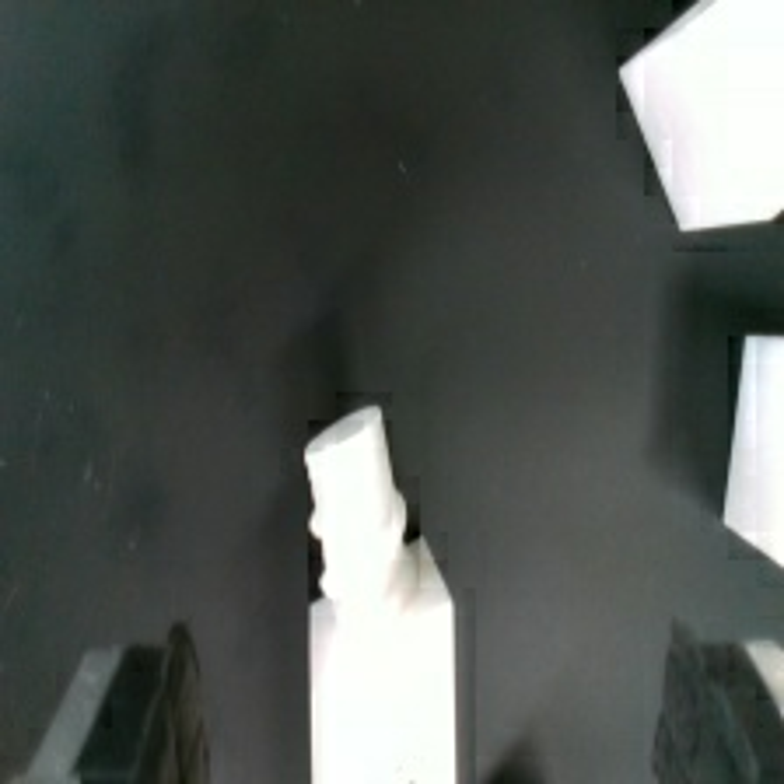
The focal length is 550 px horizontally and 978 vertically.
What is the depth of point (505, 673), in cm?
17.4
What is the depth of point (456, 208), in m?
0.163
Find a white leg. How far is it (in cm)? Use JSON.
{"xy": [379, 596], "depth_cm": 13.7}
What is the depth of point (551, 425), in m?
0.172
